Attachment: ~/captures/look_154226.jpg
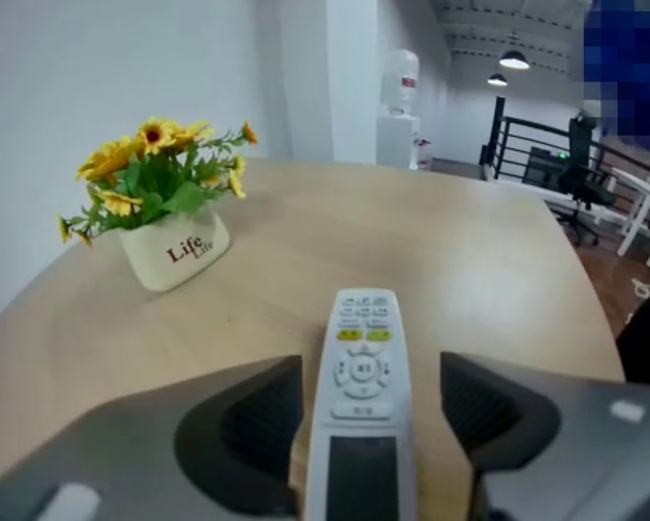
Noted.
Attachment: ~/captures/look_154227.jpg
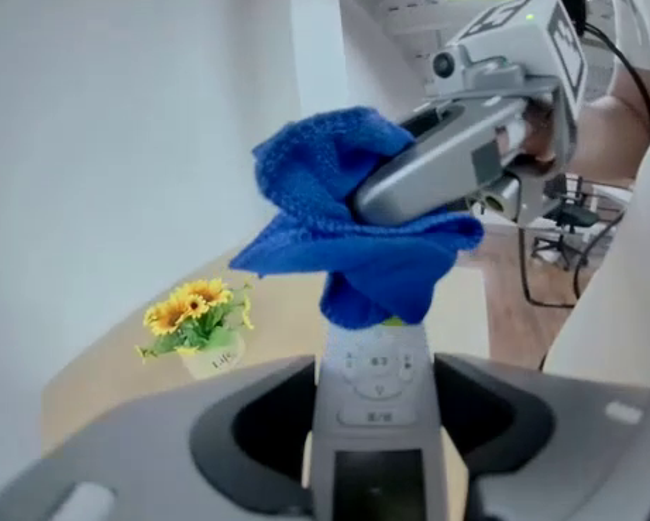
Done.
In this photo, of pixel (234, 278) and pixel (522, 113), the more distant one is pixel (234, 278).
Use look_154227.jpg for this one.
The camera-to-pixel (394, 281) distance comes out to 9.2cm.
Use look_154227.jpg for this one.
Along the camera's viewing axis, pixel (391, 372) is 9.6cm out.
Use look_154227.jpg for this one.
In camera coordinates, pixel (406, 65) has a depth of 245.1cm.
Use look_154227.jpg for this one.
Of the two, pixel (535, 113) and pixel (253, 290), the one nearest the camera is pixel (535, 113).
